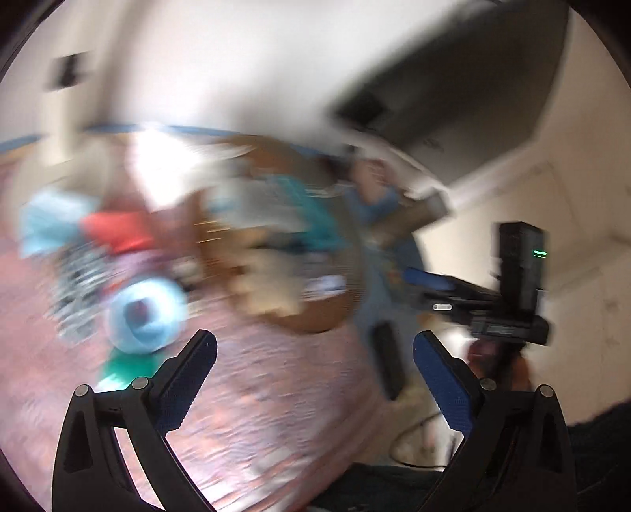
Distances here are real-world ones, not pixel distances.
Measured point to point, pixel (276, 88) and pixel (334, 92) are 4 in apart.
The distance between the lens and pixel (225, 190) is 8 in.
From pixel (374, 143) to pixel (387, 139) it is 8 in.
The 3D distance between pixel (450, 120) and pixel (411, 168) comes to 18 in.
The nearer to the camera, of pixel (411, 168) and pixel (276, 88), is pixel (276, 88).
The camera is separated from pixel (374, 143) by 23 in.
